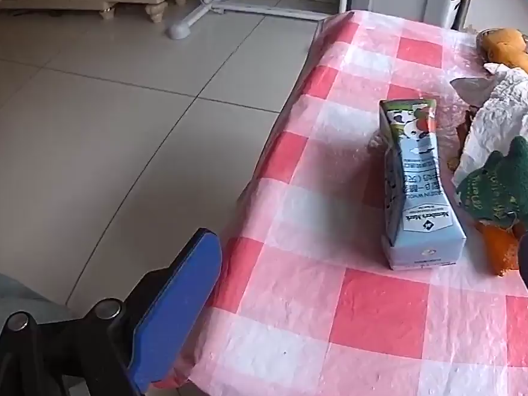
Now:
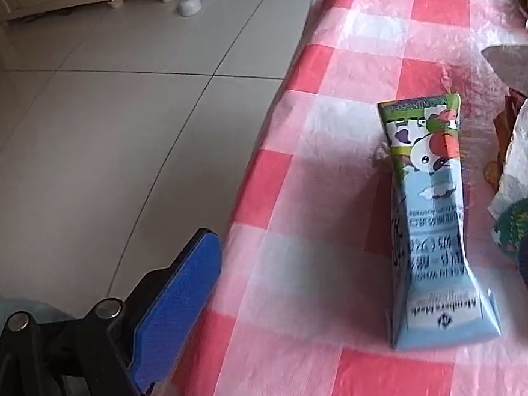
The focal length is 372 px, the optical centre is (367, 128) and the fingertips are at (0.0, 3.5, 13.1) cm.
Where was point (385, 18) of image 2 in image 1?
[376, 55]
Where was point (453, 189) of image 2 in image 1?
[433, 149]
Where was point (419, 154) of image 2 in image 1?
[409, 129]
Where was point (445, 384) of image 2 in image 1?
[423, 299]
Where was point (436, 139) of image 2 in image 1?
[421, 121]
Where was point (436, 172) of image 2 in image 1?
[421, 139]
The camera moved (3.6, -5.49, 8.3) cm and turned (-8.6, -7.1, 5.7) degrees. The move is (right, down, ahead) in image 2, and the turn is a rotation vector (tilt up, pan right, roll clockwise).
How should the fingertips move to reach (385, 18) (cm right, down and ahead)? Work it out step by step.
In image 1: (376, 55)
Lens distortion: small
Without the rotation = (376, 55) rotated by (8.6, 7.1, -5.7) degrees = (413, -9)
Disparity in x = 413 - 385 = 28 px
Pixels from centre = 413 - 367 = 46 px
Depth = (focal length * move right - pixels from centre * move ahead) / disparity = (372 * 3.6 - 46 * 8.3) / 28 = (1339.2 - 381.8) / 28 = 957.4 / 28 = 34.2 cm
Right of the camera ≈ 1.8 cm
Down from the camera ≈ -10.4 cm
From the fingertips = (right, down, depth) - fingertips = (1.8, -10.4, 34.2) - (0.0, 3.5, 13.1) = (1.8, -13.9, 21.1) cm
Is that point where the fingertips would close? no
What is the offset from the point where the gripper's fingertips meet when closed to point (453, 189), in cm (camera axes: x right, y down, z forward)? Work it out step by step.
In image 1: (433, 149)
Lens distortion: small
Without the rotation = (433, 149) rotated by (8.6, 7.1, -5.7) degrees = (481, 84)
Disparity in y = 84 - 189 = -105 px
Pixels from centre = 84 - 128 = -44 px
Depth = (focal length * move down - pixels from centre * move ahead) / disparity = (372 * (-5.49) - (-44) * 8.3) / (-105) = (-2042.28 - (-365.2)) / (-105) = -1677.08 / (-105) = 16.0 cm
Right of the camera = (x - centre x) * depth / focal length = (453 - 367) * 16.0 / 372 = 3.7 cm
Down from the camera = (y - centre y) * depth / focal length = (189 - 128) * 16.0 / 372 = 2.6 cm
From the fingertips = (right, down, depth) - fingertips = (3.7, 2.6, 16.0) - (0.0, 3.5, 13.1) = (3.7, -0.9, 2.9) cm
Is that point where the fingertips would close? no
